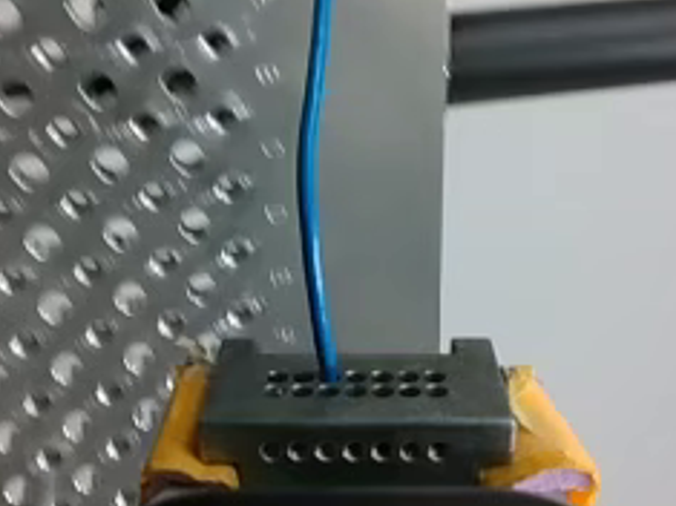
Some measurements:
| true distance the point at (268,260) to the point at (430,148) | 2 inches. |
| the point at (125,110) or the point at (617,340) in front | The point at (125,110). |
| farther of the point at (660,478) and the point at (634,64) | The point at (660,478). |
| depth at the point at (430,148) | 10 inches. |
